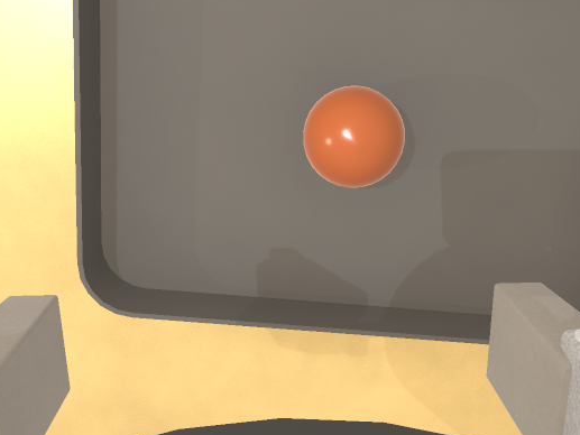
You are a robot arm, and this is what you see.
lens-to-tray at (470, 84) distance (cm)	25.4
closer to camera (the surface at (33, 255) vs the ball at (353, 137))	ball at (353, 137)
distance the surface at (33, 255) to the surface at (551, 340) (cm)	24.1
